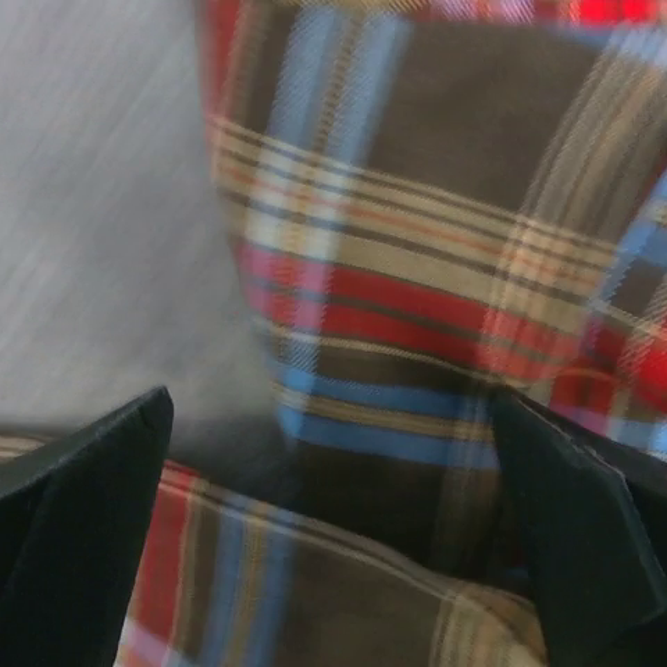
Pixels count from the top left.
How far left or right should I steer the arm to line up with the plaid cloth at <246, 582>? Use cm. Answer: Around 2.7cm left.
